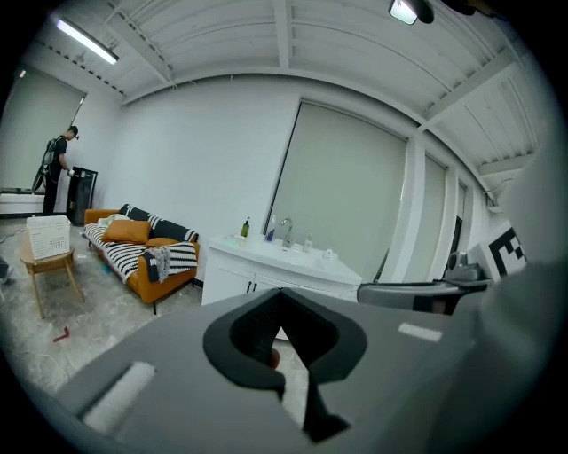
1. please estimate depth for the point at 313,121
Round it.
5ft.
2. depth check: the point at 303,255 vs the vanity at pixel 293,262, which is farther
The point at 303,255.
3. Tell me how far into the scene the point at 174,152 sits, measured from the camera. Round it.
4ft.
4. If I'm looking through this camera, how far away is the point at 307,192? Round it.
5ft.
5. From where this photo was taken, how far away is the point at 226,226? Round it.
4ft.
